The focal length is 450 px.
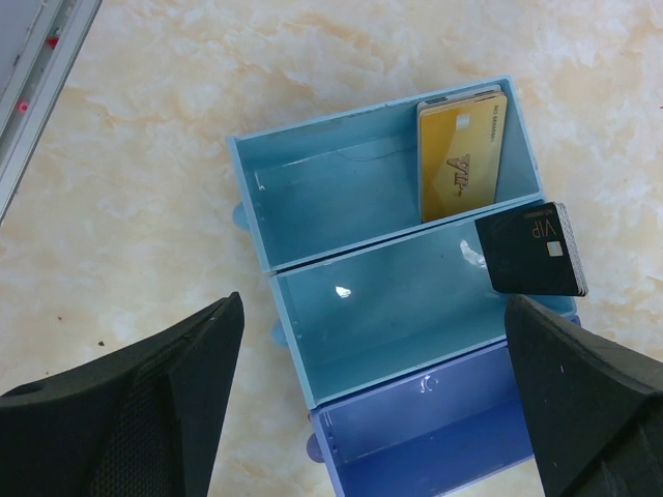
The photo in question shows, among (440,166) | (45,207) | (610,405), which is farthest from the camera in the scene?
(45,207)

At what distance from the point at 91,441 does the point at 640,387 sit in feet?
0.293

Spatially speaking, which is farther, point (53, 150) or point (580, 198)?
point (580, 198)

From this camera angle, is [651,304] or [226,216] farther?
[651,304]

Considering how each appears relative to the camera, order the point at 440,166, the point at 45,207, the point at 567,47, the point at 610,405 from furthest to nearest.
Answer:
1. the point at 567,47
2. the point at 45,207
3. the point at 440,166
4. the point at 610,405

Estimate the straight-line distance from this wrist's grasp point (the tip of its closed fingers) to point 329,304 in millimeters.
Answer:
166

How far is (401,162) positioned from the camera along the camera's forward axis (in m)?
0.318

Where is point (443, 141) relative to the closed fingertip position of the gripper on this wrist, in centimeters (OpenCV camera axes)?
(5.4, -8.4, 11.5)

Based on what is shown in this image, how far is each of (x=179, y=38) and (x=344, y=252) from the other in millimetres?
192

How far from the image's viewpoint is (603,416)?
80 millimetres

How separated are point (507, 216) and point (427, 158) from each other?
65mm

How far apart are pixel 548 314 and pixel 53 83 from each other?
331 mm

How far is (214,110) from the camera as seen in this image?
1.026ft

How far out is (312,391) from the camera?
23.7cm

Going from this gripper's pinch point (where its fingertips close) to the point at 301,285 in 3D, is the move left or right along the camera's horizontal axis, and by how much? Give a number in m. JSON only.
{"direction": "left", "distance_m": 0.034}

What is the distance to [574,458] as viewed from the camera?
3.64 inches

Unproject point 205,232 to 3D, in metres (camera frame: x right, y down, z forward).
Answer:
(-0.084, -0.011, 0.312)

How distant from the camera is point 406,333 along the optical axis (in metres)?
0.317

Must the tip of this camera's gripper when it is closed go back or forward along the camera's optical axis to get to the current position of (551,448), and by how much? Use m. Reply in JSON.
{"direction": "back", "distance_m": 0.043}

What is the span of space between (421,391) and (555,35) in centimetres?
29.0

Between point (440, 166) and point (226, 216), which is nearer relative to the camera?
point (440, 166)

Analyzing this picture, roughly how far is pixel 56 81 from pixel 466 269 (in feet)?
1.001

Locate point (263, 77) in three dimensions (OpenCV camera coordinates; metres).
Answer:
(-0.046, -0.119, 0.315)

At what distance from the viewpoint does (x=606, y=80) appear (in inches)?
13.07

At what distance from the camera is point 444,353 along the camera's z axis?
25.4cm

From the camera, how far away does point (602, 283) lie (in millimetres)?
331

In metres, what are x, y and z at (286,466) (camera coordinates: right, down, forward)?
(-0.031, 0.152, 0.315)
